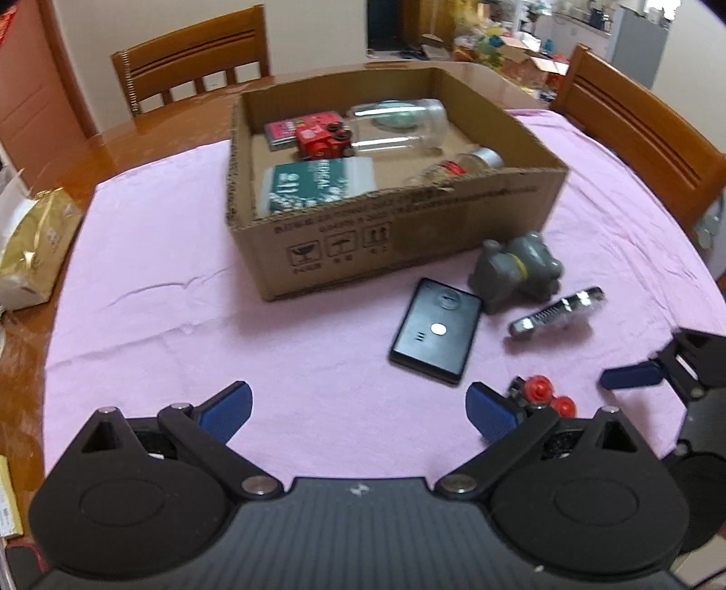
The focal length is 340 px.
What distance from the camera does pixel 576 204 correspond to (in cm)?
29.8

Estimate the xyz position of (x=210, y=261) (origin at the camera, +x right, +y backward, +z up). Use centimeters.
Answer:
(-12.3, -26.0, 3.7)

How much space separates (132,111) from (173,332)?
71.3cm

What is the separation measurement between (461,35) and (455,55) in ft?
1.213

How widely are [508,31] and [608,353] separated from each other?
394.0cm

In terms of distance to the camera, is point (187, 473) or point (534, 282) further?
point (534, 282)

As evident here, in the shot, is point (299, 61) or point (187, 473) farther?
point (299, 61)

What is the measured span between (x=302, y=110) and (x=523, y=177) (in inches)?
10.62

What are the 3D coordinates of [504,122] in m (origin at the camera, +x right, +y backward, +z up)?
(0.138, -0.266, 0.174)

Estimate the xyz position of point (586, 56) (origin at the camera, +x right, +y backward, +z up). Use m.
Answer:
(0.425, -0.389, 0.463)

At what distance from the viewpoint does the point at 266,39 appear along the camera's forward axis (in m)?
0.601

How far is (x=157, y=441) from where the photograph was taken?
0.080 meters

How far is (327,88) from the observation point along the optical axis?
1.094 ft

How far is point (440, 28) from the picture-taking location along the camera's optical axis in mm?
2612

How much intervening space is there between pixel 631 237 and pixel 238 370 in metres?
0.396

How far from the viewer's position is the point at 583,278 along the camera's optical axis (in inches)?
9.74

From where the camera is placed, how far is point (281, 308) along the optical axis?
0.769 ft

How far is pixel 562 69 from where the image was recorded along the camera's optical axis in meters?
2.158

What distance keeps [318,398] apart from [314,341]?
39mm

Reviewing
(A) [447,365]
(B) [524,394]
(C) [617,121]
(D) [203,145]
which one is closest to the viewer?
(B) [524,394]

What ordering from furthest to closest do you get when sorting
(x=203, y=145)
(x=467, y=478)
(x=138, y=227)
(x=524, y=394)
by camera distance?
(x=203, y=145) > (x=138, y=227) > (x=524, y=394) > (x=467, y=478)

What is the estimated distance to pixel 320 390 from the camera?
0.668ft
